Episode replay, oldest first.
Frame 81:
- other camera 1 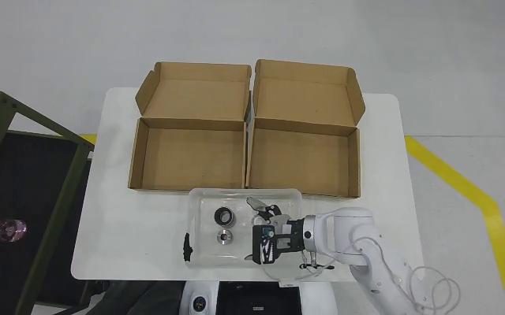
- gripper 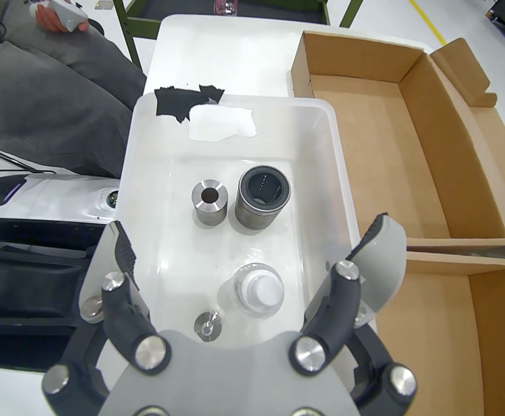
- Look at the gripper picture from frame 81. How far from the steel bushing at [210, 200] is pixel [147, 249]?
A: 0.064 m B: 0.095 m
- B
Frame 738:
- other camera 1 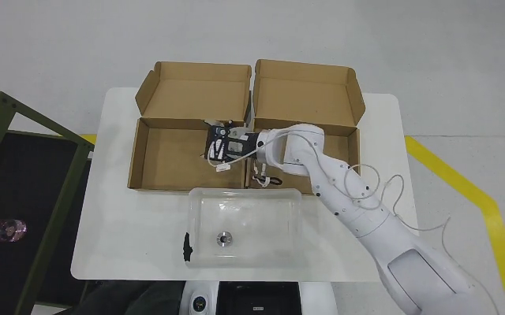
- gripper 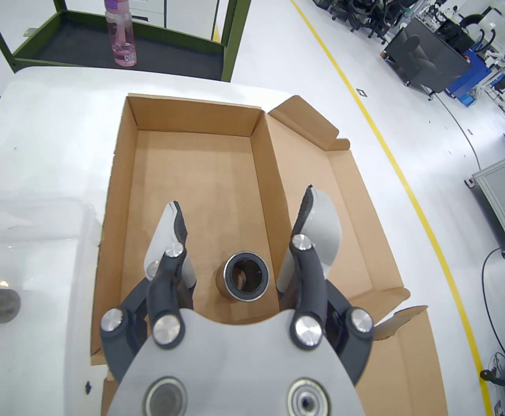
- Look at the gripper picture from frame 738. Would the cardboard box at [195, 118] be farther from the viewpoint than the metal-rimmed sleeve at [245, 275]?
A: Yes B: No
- A
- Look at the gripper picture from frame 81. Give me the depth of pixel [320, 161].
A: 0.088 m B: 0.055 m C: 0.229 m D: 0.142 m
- C
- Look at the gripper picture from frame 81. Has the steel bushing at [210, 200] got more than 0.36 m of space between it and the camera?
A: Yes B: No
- B
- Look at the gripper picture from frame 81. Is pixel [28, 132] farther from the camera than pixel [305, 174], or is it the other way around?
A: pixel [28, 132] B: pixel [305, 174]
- A
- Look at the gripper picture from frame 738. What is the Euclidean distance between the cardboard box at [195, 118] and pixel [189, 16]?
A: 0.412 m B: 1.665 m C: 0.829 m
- B
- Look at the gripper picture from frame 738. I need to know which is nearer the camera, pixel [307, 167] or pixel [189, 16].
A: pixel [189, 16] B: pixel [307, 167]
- B
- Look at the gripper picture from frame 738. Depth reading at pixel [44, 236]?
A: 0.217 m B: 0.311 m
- A
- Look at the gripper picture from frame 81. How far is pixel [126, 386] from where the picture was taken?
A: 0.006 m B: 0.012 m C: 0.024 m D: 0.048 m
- D
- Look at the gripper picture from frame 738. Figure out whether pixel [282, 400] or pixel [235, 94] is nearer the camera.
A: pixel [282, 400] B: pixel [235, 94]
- A
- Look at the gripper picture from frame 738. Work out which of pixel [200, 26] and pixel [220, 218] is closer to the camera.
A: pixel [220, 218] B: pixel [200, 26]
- A
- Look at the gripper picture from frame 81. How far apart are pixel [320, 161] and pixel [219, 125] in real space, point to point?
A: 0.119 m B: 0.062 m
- A
